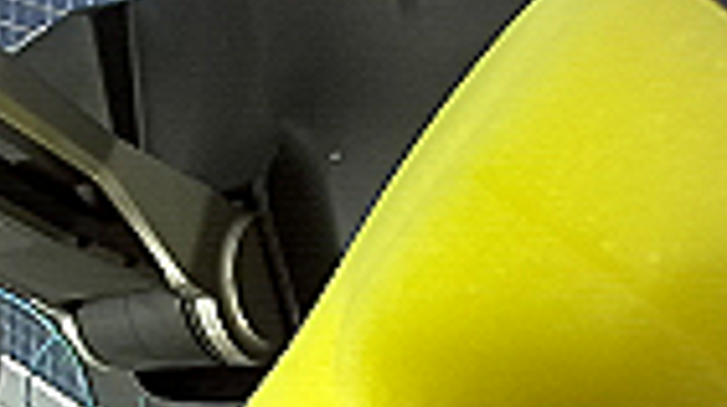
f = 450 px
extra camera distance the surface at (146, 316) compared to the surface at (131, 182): 47mm
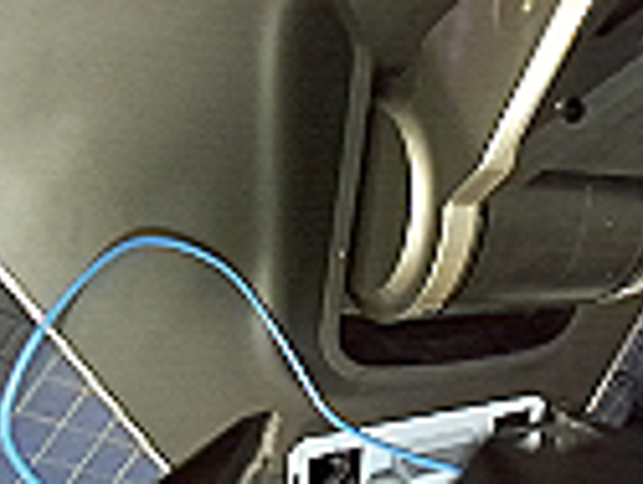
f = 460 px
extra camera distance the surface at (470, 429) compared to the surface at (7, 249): 131mm
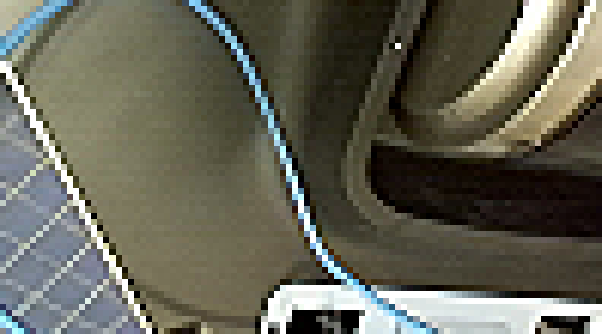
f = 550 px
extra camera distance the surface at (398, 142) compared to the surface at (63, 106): 80mm
